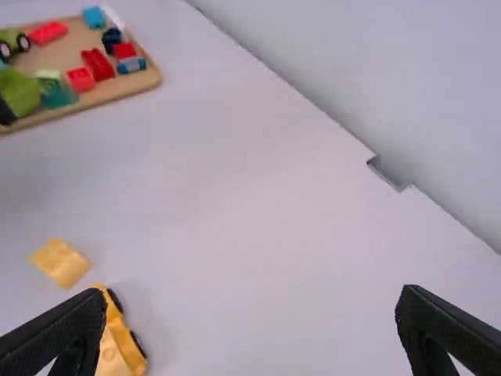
Q: Consider two claims. First: the yellow block at (56,258) is farther from the lens than the car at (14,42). Second: the car is farther from the lens than the yellow block at (56,258). Which one is correct, the second claim or the first claim?
A: The second claim.
Q: If the image is revealed gradually from the bottom up, which of the yellow block at (56,258) or the car appears last?
A: The car.
Q: Treating the picture as a map oriented with south at the top, which is further south: the yellow block at (56,258) or the car?
A: The car.
Q: A robot reported the car as the less distant object compared with the yellow block at (56,258). Was that report accurate?
A: No.
